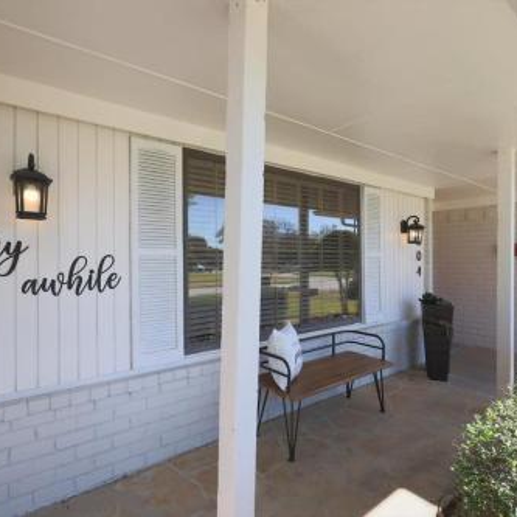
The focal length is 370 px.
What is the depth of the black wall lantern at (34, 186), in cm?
217.6
